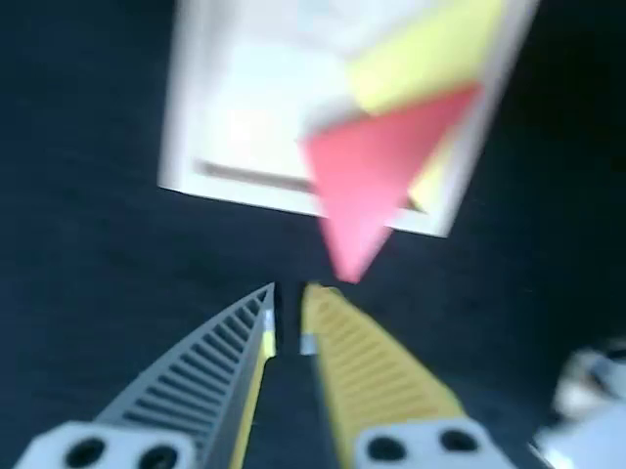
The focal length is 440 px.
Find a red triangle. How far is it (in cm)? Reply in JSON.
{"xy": [366, 161], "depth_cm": 18.4}
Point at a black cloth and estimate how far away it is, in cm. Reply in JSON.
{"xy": [118, 263], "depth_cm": 21.6}
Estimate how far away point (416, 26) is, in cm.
16.5
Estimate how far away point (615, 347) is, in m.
0.224
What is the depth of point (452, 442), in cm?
7.5
